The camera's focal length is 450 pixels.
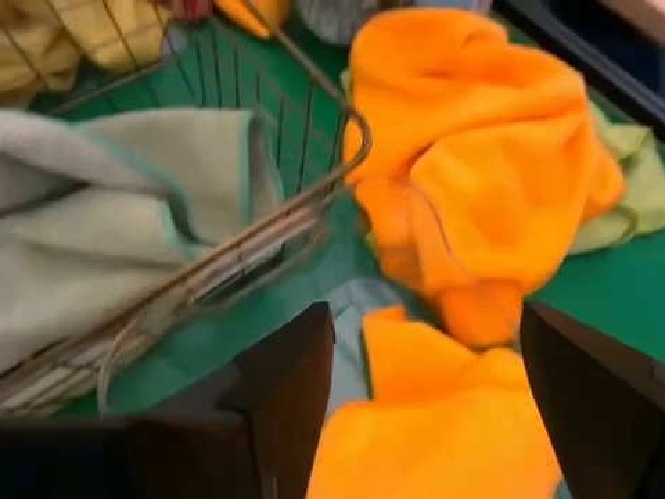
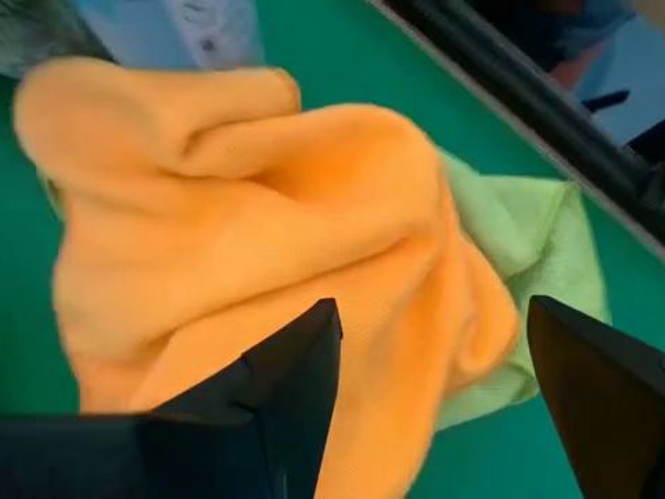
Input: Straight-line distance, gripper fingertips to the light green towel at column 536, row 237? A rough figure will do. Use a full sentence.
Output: The separation between the fingertips and the light green towel at column 536, row 237 measures 151 mm.
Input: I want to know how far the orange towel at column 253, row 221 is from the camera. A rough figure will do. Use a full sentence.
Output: Measured from the camera, the orange towel at column 253, row 221 is 181 mm away.
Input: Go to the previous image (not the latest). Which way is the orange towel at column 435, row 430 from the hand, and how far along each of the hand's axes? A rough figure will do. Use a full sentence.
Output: To land the fingertips on the orange towel at column 435, row 430, translate the gripper 10 mm right, 89 mm down and 62 mm forward.
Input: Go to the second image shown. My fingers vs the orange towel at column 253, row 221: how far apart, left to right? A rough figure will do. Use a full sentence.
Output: The lateral shift required before the jaws line up with the orange towel at column 253, row 221 is 65 mm left.
